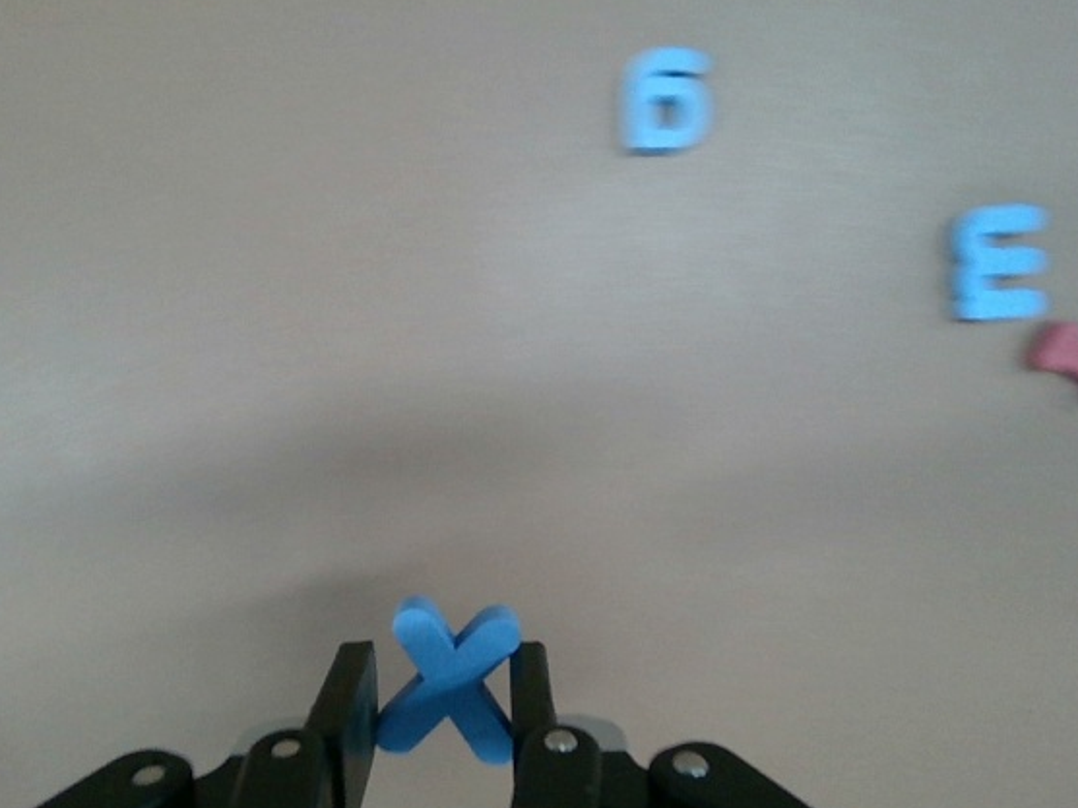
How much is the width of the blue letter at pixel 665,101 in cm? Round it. 3 centimetres.
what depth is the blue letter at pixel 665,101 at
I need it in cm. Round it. 25 centimetres.
